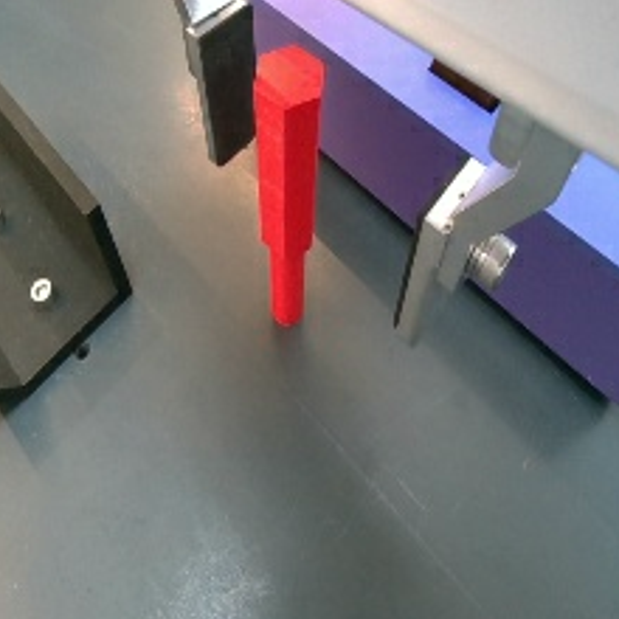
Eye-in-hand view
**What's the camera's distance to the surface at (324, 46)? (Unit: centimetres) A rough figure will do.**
21

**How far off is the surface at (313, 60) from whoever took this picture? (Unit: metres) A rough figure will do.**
0.13

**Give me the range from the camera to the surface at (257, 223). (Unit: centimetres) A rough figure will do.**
23

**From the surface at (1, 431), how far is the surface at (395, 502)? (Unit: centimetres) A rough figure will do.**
17

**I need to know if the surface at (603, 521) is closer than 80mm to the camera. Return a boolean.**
false

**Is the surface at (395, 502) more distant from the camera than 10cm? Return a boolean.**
true

